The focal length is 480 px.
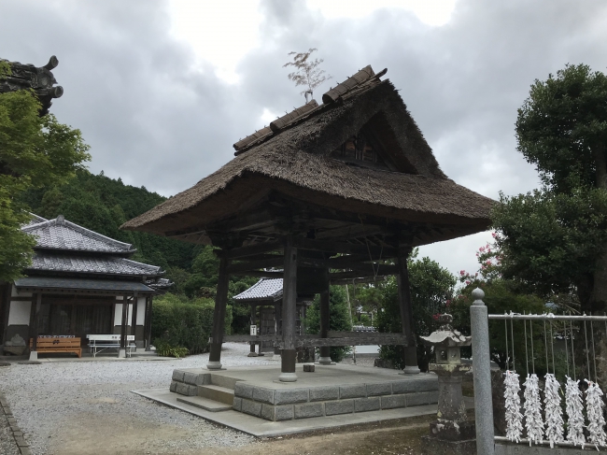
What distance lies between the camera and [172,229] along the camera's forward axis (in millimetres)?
9302

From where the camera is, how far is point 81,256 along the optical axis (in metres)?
20.4

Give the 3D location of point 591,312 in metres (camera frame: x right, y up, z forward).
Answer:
(3.73, -1.10, 6.14)

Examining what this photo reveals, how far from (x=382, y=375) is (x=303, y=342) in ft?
6.43

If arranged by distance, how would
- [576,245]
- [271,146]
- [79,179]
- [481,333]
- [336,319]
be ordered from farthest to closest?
[79,179] → [336,319] → [271,146] → [576,245] → [481,333]

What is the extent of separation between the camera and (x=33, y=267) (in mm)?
17675

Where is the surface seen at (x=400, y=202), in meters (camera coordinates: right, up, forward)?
(1.43, 0.37, 7.06)

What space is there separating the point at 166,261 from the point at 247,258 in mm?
38134

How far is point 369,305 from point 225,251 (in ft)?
65.1

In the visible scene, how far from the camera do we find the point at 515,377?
429 cm

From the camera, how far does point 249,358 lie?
19837 millimetres

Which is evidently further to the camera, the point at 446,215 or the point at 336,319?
the point at 336,319

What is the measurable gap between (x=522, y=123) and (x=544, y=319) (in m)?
3.58

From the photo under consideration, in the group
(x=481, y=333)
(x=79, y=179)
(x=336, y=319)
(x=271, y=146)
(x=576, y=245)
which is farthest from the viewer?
(x=79, y=179)

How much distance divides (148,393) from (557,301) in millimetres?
7669

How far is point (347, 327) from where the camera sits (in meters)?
17.2

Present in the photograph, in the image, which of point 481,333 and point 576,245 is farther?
point 576,245

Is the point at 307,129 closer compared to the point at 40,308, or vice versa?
the point at 307,129

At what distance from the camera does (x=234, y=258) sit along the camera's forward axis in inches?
365

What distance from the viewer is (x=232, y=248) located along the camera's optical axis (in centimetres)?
936

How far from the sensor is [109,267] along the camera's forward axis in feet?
65.4

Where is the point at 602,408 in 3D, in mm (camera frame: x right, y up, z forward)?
(2691, -1628, 4266)

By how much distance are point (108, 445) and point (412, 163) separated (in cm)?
654
